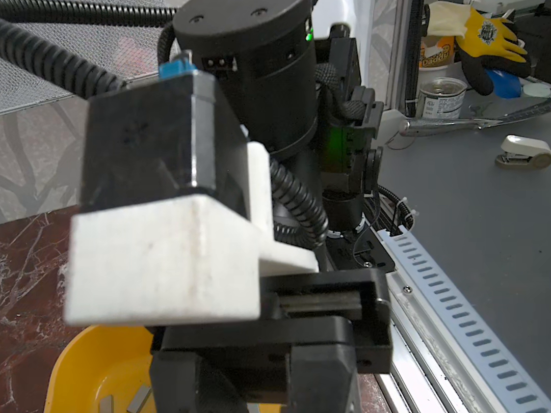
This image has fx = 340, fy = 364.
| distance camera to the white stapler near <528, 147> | 56.2 centimetres |
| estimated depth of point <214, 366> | 12.7 centimetres |
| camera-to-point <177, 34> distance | 13.5 centimetres |
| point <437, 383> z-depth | 34.0 centimetres |
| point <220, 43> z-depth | 12.8 centimetres |
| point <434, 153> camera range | 63.9 centimetres |
